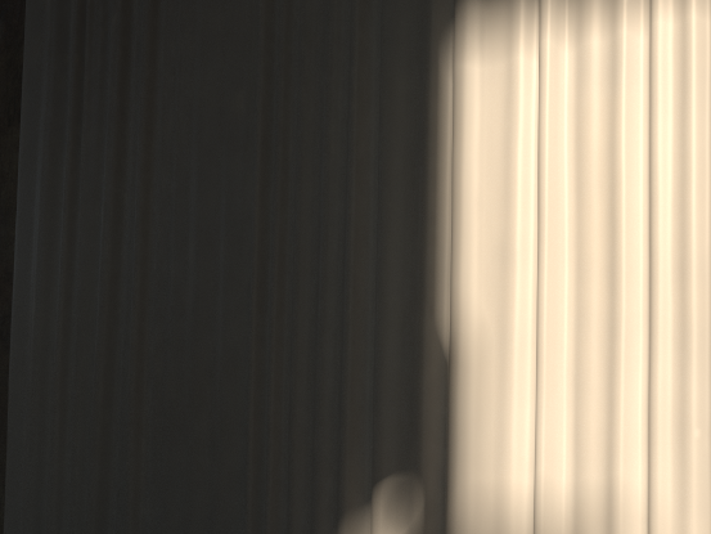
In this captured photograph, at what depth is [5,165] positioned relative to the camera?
9856 millimetres

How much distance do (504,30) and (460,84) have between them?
1.28 ft

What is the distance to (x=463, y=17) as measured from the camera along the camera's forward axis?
23.0 ft

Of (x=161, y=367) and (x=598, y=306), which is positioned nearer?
(x=598, y=306)

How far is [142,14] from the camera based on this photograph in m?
8.90

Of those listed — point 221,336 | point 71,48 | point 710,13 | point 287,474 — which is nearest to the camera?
point 710,13

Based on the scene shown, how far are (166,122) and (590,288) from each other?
367cm

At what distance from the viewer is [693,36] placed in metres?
6.15

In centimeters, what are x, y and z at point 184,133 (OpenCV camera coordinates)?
(-121, -93, 836)

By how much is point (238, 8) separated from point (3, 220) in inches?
117

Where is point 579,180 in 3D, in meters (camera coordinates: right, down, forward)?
(1.25, -0.47, 6.40)

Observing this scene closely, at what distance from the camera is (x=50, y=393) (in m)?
8.88

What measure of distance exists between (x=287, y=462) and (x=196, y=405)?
89 centimetres

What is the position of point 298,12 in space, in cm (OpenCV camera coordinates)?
(-37, -166, 794)

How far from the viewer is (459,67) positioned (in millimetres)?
6963

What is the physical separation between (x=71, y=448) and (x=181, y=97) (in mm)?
2725

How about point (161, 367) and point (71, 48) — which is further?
point (71, 48)

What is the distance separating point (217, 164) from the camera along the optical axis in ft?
26.7

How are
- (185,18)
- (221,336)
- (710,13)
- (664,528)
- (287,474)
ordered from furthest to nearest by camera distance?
(185,18)
(221,336)
(287,474)
(710,13)
(664,528)

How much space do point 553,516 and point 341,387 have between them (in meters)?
1.67

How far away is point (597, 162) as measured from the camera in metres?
6.35

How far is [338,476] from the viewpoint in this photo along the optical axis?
6.96 m
